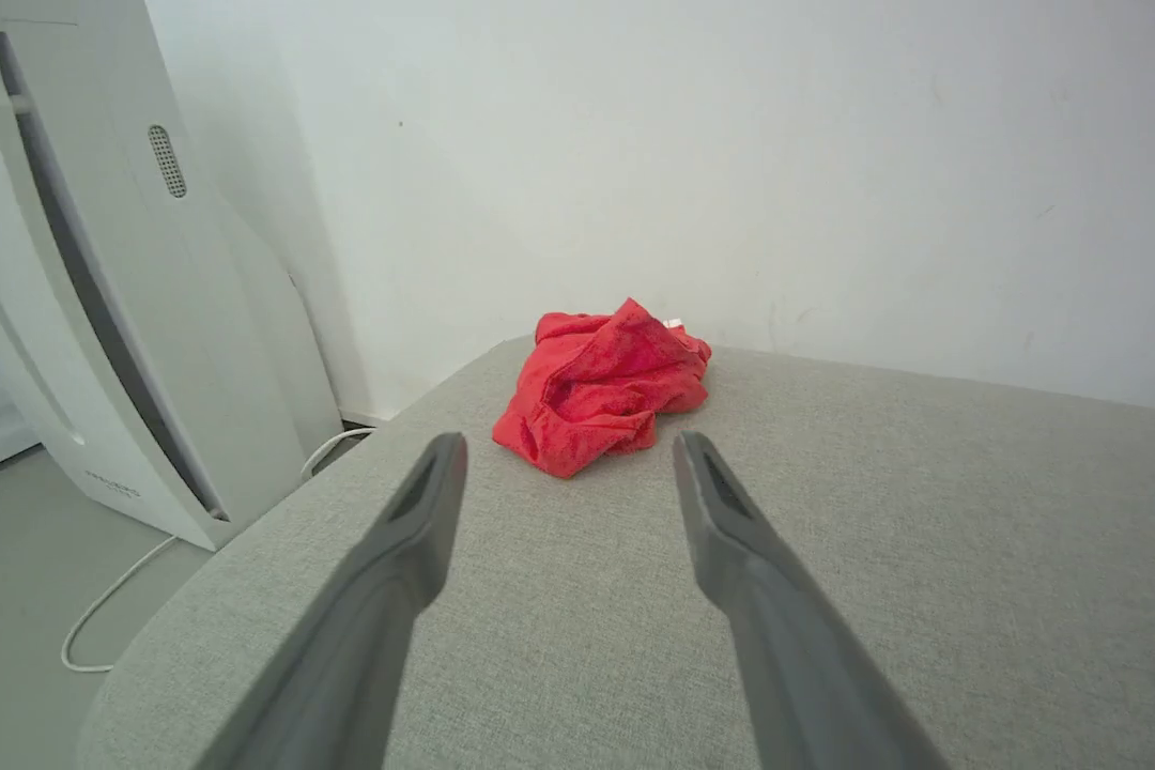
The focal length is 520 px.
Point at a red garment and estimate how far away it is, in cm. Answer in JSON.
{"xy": [614, 370], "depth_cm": 36.5}
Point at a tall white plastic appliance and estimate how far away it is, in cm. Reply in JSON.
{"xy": [128, 303], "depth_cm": 65.1}
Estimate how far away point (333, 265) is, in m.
0.932
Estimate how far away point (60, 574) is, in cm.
83.5
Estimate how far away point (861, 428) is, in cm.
36.3
